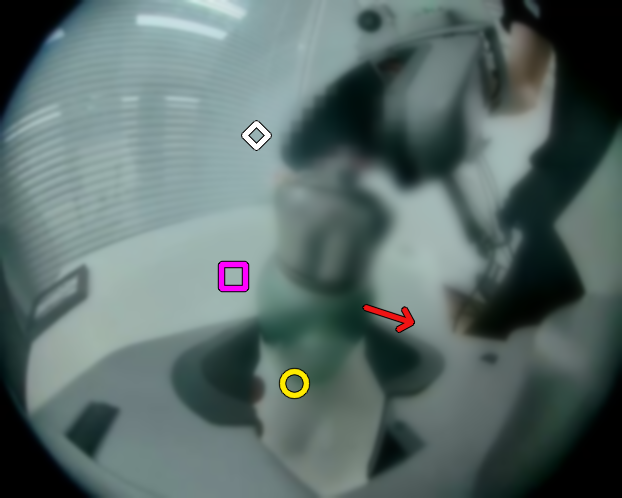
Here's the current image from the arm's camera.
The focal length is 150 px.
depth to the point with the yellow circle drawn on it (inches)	3.9
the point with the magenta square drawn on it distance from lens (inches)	7.7
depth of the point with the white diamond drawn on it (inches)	16.1
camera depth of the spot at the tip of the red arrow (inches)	6.4
